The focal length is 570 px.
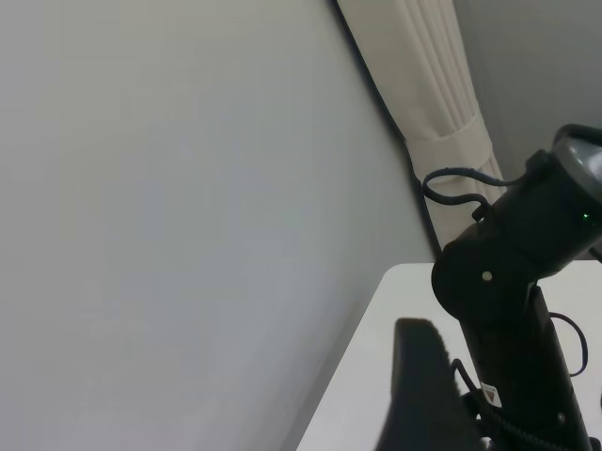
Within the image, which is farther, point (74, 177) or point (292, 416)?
point (292, 416)

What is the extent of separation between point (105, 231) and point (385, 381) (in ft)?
1.371

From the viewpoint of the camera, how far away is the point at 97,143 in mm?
550

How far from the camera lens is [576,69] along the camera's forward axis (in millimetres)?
1050

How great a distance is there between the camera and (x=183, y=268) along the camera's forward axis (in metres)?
0.644

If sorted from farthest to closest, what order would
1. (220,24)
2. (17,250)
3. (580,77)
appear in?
(580,77)
(220,24)
(17,250)

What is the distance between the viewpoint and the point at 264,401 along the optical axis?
767 mm

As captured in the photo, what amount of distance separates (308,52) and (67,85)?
406 mm

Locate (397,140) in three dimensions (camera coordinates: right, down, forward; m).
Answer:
(0.171, -0.175, 1.096)

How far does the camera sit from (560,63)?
1.055 m

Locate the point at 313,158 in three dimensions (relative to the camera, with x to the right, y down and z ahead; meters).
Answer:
(0.010, -0.111, 0.857)

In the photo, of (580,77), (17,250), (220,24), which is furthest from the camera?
(580,77)

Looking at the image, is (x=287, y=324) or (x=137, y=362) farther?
(x=287, y=324)

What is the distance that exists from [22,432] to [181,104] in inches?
14.16

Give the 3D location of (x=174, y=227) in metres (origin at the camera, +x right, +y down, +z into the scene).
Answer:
(-0.145, -0.005, 0.631)

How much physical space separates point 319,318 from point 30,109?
513 mm

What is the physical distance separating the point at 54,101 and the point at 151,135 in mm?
110

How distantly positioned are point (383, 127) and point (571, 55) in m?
0.354

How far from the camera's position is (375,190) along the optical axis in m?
1.024

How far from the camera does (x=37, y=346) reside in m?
0.504

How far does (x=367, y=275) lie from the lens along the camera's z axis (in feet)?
3.269

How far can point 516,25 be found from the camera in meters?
1.041
